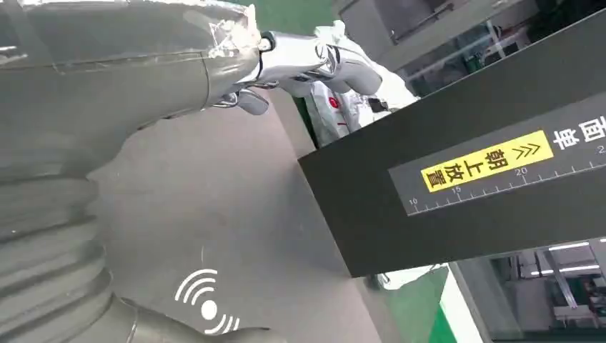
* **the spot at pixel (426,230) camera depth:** 275 mm
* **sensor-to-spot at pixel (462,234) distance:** 259 mm
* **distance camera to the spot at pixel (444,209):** 262 mm
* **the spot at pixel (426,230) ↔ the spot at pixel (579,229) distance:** 106 mm
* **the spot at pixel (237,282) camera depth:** 227 mm
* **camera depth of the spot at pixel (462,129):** 241 mm
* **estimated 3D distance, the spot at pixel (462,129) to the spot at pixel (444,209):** 69 mm
